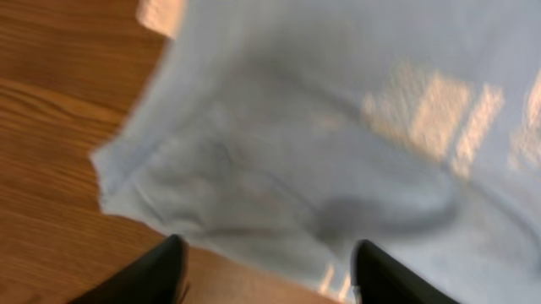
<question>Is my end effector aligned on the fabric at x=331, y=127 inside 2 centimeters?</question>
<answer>no</answer>
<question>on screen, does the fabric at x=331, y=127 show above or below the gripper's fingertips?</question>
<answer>above</answer>
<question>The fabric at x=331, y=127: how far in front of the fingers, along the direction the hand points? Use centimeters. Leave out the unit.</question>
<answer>9.6</answer>
